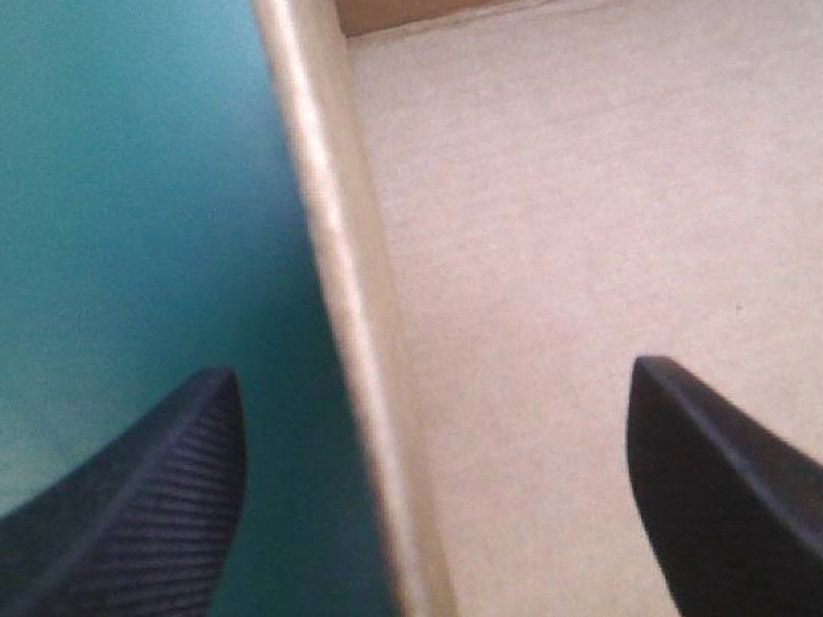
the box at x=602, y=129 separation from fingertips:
3.7 in
